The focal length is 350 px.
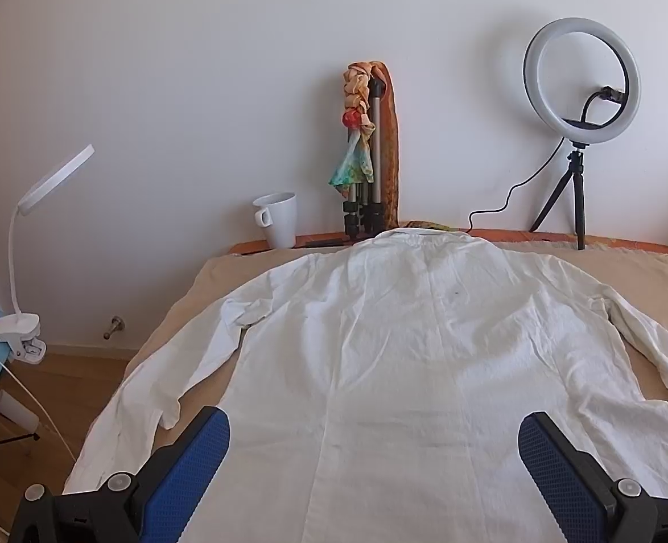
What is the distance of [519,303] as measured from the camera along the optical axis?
0.372 m

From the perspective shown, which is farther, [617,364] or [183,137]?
[183,137]

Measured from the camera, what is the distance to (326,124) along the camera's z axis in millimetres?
611

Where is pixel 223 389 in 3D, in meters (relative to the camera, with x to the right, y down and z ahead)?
(-0.112, 0.115, 0.322)

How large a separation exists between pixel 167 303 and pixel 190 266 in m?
0.146

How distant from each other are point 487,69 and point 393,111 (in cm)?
20.5

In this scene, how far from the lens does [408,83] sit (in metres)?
0.561

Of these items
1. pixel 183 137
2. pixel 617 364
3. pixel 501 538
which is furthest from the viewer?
pixel 183 137

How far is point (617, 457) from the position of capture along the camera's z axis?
6.90 inches

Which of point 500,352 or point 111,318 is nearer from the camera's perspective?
point 500,352

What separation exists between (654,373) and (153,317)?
41.30 inches

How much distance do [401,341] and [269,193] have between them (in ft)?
1.484

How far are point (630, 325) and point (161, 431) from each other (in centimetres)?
53.1

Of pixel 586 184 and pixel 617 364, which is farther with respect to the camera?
pixel 586 184

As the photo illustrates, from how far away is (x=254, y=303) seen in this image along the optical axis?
1.396 feet

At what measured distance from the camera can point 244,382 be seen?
32.1 cm

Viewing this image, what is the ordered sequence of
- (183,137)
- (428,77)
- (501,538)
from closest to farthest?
1. (501,538)
2. (428,77)
3. (183,137)

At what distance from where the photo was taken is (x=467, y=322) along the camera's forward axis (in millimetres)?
365

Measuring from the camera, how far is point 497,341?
1.062ft

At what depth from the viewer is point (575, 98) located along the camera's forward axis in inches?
20.00

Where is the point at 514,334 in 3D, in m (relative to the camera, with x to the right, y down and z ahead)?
(0.188, 0.064, 0.326)

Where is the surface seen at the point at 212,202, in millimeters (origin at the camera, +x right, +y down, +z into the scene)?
(-258, -149, 701)

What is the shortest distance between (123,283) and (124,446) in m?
0.694
